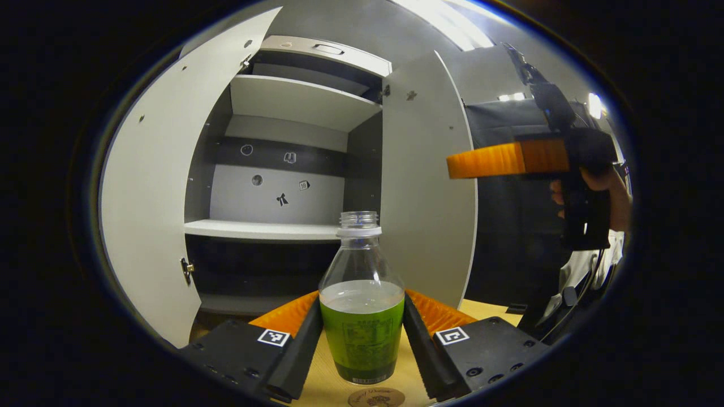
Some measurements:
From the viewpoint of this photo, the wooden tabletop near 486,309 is 434 mm away.
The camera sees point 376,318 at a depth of 90 mm.
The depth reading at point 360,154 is 619 mm.
